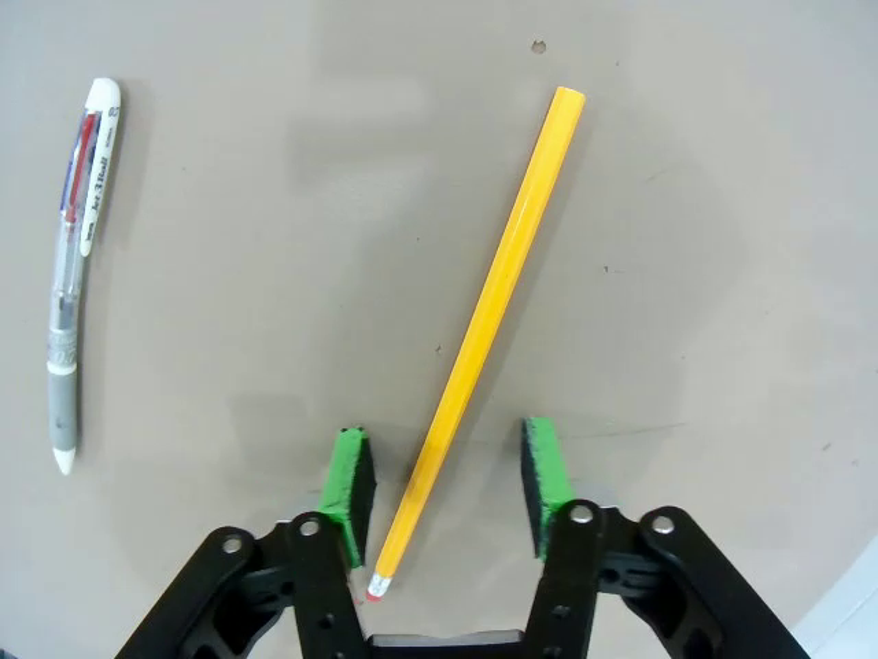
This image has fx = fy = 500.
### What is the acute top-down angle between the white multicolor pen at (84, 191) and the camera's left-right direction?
65°

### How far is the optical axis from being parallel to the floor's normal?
24°

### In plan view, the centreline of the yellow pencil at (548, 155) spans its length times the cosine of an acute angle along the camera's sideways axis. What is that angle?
72°

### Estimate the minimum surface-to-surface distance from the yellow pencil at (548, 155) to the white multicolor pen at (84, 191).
11 centimetres

